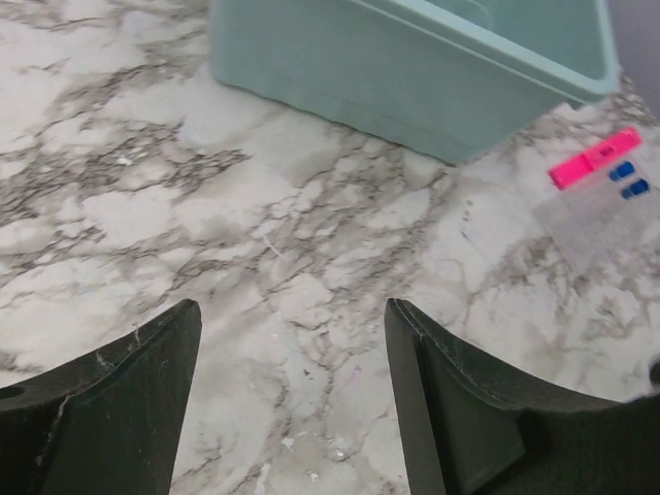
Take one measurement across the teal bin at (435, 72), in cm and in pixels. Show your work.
True size ≈ 28.7 cm
Edge pixels: (219, 81), (618, 81)
Size in the image = 618 - 219 = 399 px
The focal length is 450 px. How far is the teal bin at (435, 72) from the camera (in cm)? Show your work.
Depth = focal length · true size / size in the image = 450 · 28.7 / 399 = 32.4 cm
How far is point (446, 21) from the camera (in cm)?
25.6
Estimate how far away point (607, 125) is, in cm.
53.9
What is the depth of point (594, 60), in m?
0.312
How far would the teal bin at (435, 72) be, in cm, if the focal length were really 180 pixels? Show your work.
Depth = focal length · true size / size in the image = 180 · 28.7 / 399 = 12.9 cm
